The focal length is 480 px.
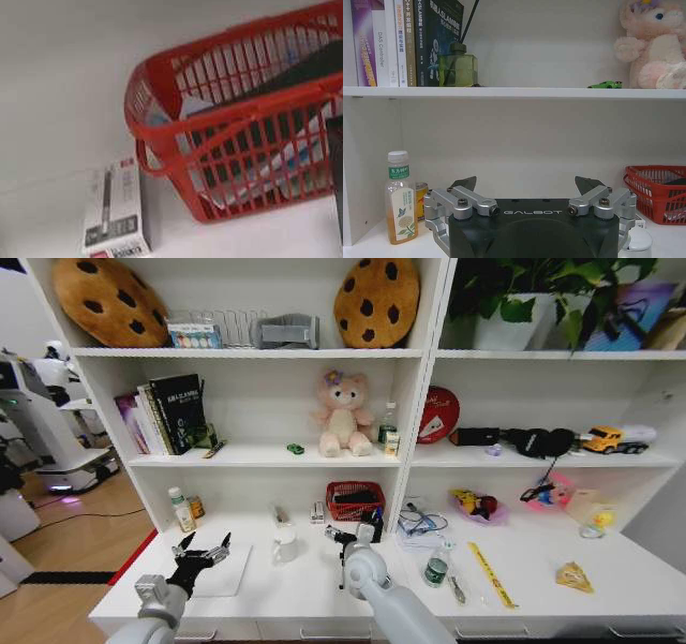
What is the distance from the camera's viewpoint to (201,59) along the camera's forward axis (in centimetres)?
50.8

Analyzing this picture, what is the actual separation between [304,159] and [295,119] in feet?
0.141

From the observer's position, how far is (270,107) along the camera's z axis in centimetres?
33.3

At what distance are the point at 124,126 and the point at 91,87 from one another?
0.194ft

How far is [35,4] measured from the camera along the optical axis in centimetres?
49.2

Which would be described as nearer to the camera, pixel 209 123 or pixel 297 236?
pixel 209 123

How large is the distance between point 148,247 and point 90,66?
0.702 feet

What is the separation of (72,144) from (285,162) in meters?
0.276

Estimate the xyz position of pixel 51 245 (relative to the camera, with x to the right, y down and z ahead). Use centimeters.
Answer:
(-11.9, 11.5, 46.5)

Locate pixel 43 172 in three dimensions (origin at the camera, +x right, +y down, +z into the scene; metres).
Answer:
(-0.155, 0.053, 0.580)

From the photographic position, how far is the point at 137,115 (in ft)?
1.372

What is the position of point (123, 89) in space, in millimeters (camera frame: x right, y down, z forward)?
(-52, -42, 534)

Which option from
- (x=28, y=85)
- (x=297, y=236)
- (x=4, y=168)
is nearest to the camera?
(x=297, y=236)

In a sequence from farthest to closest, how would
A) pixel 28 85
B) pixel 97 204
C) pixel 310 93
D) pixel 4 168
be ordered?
pixel 4 168, pixel 28 85, pixel 97 204, pixel 310 93

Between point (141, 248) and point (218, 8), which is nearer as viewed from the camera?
point (141, 248)

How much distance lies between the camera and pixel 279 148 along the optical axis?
371 mm

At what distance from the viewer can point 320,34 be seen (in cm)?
50.0

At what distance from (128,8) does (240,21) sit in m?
0.114

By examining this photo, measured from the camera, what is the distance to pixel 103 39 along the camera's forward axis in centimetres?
50.9

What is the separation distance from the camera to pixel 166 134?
1.166 ft

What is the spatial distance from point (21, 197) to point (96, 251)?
7.91 inches

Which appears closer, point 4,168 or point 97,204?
point 97,204

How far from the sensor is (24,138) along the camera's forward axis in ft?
1.833
